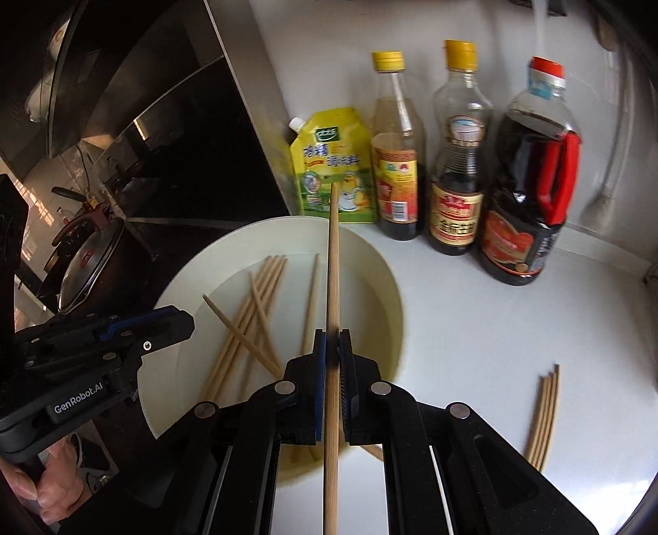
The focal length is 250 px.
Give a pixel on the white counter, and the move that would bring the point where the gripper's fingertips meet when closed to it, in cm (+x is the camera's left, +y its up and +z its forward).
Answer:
[473,329], offset (-15.5, -1.7, 11.3)

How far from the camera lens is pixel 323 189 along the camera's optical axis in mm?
369

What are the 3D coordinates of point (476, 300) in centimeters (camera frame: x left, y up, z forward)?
(-17.2, -2.3, 26.3)

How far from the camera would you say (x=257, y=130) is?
0.915 feet

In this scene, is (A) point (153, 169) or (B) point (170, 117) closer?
(B) point (170, 117)

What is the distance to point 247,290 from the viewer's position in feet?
1.04

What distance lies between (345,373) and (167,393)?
259 millimetres

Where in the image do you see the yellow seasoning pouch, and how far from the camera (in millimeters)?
[333, 165], 343 millimeters

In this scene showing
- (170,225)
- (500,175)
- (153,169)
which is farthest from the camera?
(170,225)

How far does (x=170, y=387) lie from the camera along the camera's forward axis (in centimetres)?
23.8

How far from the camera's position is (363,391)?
81 millimetres

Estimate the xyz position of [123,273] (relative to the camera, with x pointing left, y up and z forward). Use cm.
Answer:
(30.2, 1.1, 27.7)

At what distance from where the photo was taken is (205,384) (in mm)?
244

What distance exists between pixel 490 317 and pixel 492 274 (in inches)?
2.34

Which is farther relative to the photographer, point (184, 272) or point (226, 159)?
point (226, 159)

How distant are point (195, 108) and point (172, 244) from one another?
34.0cm

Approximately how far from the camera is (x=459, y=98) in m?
0.16

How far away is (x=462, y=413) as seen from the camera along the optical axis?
0.06 meters

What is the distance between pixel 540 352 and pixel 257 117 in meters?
0.45
